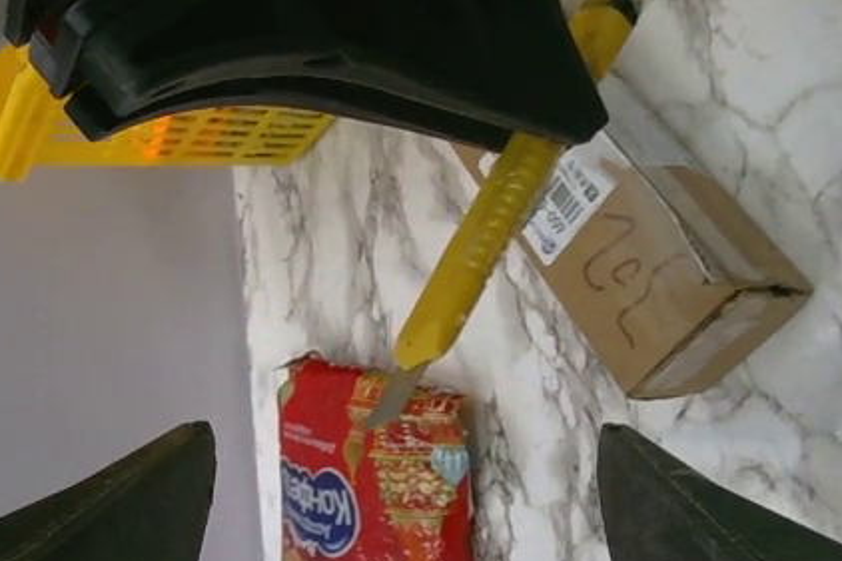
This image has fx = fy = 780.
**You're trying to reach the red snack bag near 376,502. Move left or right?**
Going by the photo, left.

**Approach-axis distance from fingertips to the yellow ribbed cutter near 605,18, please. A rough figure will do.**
Around 0.12 metres to go.

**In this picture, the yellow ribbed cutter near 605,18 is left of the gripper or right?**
Right, I think.

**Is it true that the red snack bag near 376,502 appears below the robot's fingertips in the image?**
Yes.

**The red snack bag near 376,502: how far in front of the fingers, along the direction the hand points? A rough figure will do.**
0.17 metres in the pointing direction.

